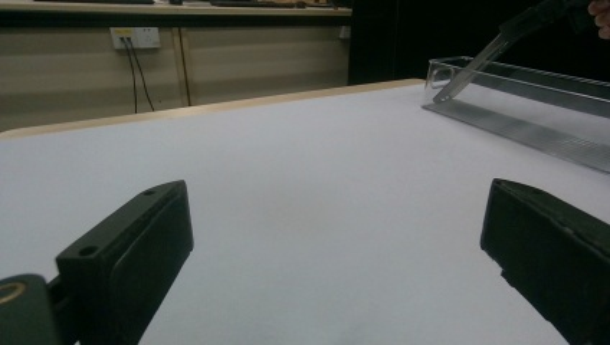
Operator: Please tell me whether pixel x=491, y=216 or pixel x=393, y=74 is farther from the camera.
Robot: pixel x=393, y=74
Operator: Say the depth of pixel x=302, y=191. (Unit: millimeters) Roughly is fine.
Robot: approximately 271 mm
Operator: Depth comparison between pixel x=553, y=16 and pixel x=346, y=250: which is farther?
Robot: pixel x=553, y=16
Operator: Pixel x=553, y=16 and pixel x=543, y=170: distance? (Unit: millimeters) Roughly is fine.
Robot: approximately 174 mm
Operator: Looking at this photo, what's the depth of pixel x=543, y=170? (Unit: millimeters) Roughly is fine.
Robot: approximately 331 mm
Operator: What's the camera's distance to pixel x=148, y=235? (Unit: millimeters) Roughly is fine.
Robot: approximately 71 mm
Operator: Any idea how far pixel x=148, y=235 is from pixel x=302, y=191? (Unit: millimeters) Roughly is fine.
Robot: approximately 204 mm
